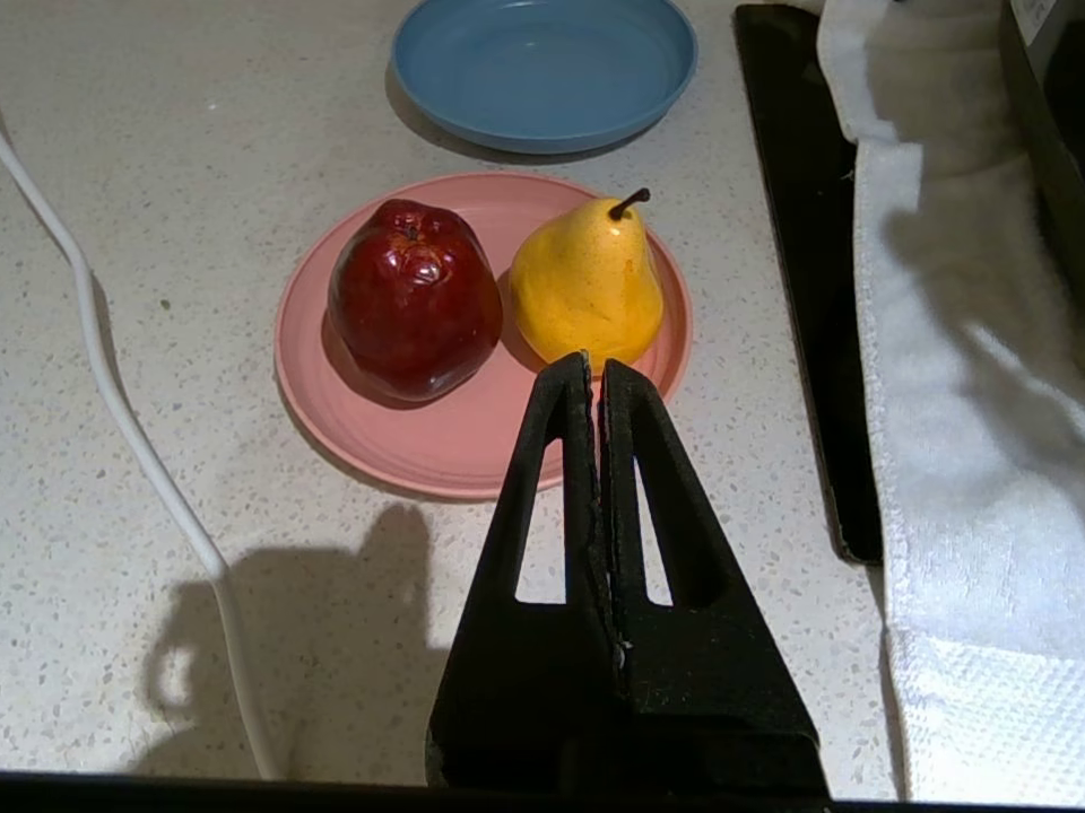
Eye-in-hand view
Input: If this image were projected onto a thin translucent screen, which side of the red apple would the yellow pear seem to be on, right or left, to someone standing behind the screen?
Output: left
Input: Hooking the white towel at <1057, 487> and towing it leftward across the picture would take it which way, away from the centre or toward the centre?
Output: toward the centre
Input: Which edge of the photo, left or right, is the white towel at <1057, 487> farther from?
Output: left
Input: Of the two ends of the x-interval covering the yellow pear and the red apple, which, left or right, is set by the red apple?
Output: left
